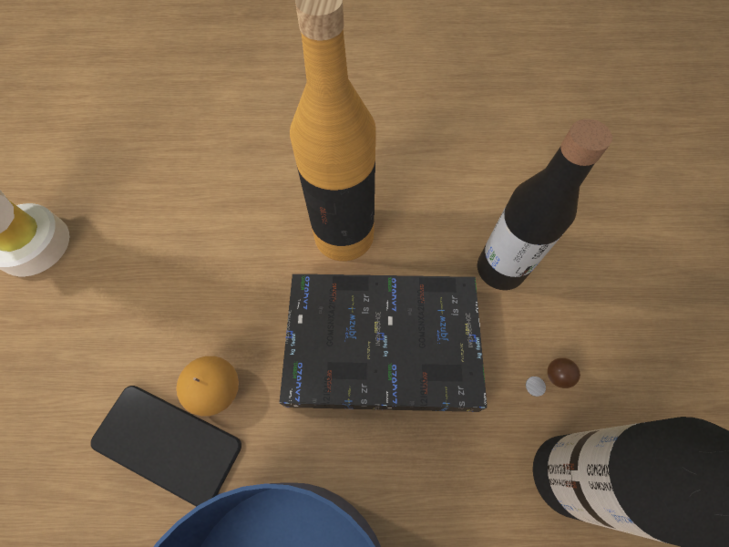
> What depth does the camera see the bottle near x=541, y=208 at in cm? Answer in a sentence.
Along the camera's viewing axis, the bottle near x=541, y=208 is 37.0 cm out.
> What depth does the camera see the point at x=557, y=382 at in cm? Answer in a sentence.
Along the camera's viewing axis, the point at x=557, y=382 is 44.6 cm out.
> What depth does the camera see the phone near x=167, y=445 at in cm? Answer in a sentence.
Along the camera's viewing axis, the phone near x=167, y=445 is 43.6 cm out.
